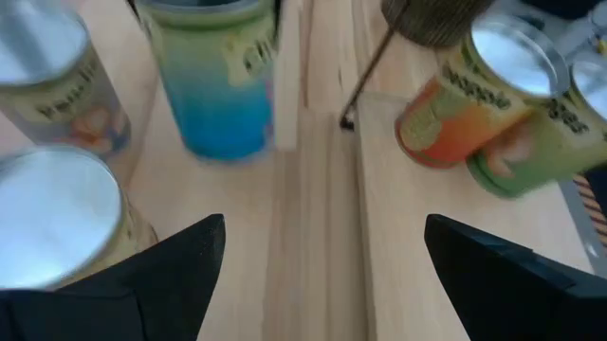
Along the horizontal axis of the image, is the silver-topped can at [60, 103] left or right of the silvery lid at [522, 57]?
left
Which lateral direction increases the gripper's distance from the corn can at [553, 146]?
left
If the silvery lid were slid to the corn can at [553, 146], which way would it move in the image, down or up?
down
